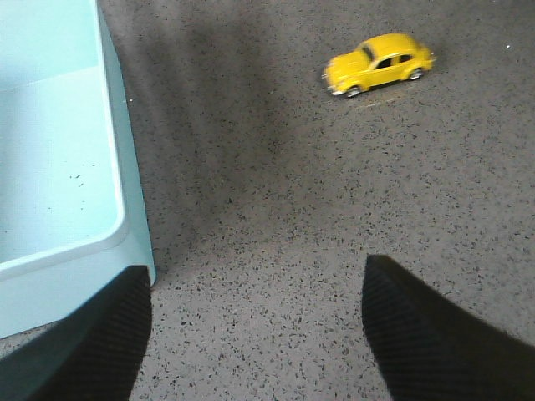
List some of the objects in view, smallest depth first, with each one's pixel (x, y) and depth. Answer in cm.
light blue plastic bin: [73, 216]; 36.6 cm
yellow toy car: [379, 60]; 40.4 cm

